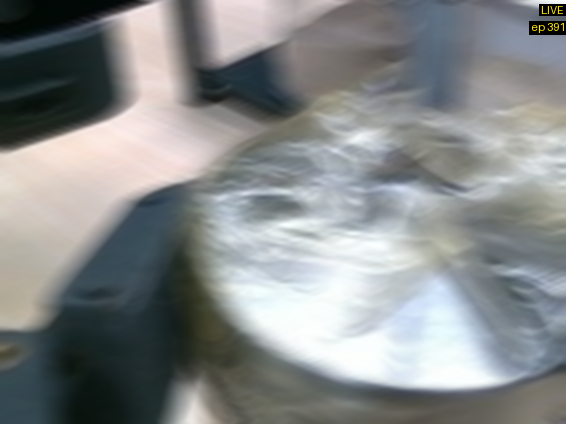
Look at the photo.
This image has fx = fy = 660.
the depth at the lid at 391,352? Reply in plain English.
Maybe 6.7 centimeters.
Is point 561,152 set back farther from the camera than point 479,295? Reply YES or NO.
YES.
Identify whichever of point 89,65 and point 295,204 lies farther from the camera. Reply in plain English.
Point 89,65 lies farther out.
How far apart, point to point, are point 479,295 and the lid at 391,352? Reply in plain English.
Roughly 1.3 centimeters.
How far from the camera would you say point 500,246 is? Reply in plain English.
It's about 7.8 centimeters away.
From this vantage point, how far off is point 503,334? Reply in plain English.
Roughly 6.8 centimeters from the viewpoint.
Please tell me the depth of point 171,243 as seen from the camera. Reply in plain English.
8.4 centimeters from the camera.
